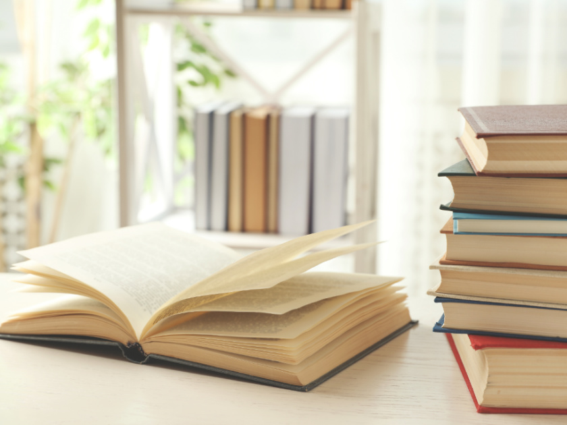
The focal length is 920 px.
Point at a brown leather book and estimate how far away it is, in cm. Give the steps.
Pixel: (256, 170)
Endpoints: (254, 231), (257, 108)
Size in pixels = √((257 - 254)² + (231 - 108)²) = 123 px
Real size ≈ 21.5 cm
Depth = focal length · real size / size in pixels = 920 · 21.5 / 123 = 160.8 cm
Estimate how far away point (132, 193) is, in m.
1.610
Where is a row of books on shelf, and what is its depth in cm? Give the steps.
Pixel: (270, 168)
Endpoints: (196, 165), (347, 171)
Size in pixels = √((347 - 196)² + (171 - 165)²) = 151 px
Real size ≈ 26.4 cm
Depth = focal length · real size / size in pixels = 920 · 26.4 / 151 = 160.8 cm
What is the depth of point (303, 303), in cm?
91.8
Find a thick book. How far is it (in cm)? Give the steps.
Pixel: (220, 165)
Endpoints: (216, 230), (225, 103)
Size in pixels = √((225 - 216)² + (230 - 103)²) = 127 px
Real size ≈ 22.4 cm
Depth = focal length · real size / size in pixels = 920 · 22.4 / 127 = 162.3 cm
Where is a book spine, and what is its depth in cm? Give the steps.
Pixel: (295, 174)
Endpoints: (293, 233), (296, 117)
Size in pixels = √((296 - 293)² + (233 - 117)²) = 116 px
Real size ≈ 20.2 cm
Depth = focal length · real size / size in pixels = 920 · 20.2 / 116 = 160.2 cm
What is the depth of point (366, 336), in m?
0.955
